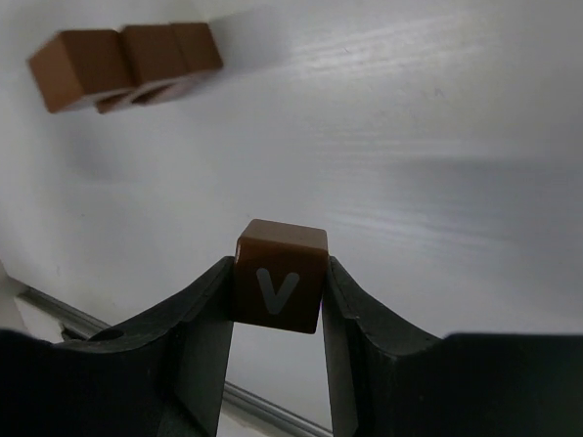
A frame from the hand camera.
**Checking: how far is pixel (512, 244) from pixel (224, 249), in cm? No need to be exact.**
Approximately 21cm.

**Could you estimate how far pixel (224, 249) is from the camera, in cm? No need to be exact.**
31cm or so.

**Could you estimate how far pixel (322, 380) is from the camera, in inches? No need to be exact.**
Approximately 12in.

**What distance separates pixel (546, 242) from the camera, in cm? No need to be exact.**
That's 17cm.

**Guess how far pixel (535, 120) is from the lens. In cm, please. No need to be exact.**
It's 16cm away.

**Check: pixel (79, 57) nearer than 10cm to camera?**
No

